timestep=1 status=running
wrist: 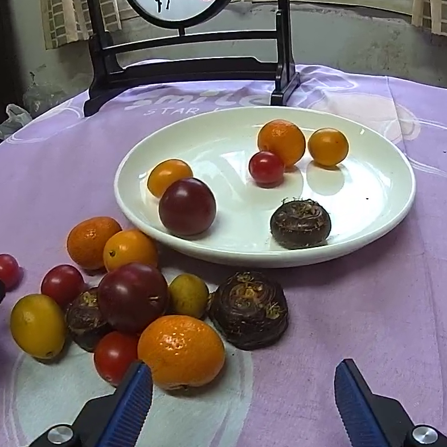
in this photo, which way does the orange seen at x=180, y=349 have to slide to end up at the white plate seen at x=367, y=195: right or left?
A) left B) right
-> B
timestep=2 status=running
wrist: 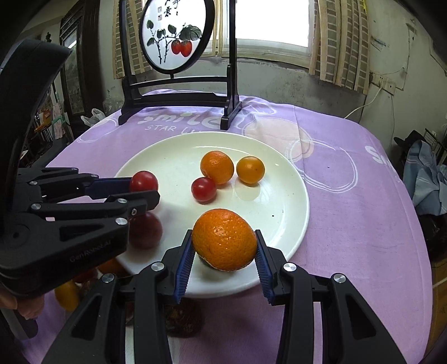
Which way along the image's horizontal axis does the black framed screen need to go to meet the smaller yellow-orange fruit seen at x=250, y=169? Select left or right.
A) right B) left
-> A
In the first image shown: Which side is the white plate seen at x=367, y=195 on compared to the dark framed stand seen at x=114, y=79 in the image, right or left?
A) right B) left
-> A
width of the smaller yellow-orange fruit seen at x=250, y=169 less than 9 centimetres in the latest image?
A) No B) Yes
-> B
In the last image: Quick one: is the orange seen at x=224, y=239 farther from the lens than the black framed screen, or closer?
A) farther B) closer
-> B
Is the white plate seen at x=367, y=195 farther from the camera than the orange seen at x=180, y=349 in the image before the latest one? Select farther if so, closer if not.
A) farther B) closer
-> A
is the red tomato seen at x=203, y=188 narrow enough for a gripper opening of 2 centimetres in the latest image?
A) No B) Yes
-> A
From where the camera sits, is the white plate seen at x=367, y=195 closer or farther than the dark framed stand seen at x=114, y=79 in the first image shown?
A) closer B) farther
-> A
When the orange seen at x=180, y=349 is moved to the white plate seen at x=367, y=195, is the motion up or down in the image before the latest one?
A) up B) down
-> A
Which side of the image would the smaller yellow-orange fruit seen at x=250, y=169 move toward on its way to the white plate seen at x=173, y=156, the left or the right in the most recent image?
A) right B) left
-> B
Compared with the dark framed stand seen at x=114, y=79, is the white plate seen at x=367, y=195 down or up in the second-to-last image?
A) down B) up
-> A
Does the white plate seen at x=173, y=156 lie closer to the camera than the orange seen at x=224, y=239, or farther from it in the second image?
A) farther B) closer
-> A
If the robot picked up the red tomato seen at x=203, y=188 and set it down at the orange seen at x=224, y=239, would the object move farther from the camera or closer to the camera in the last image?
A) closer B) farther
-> A
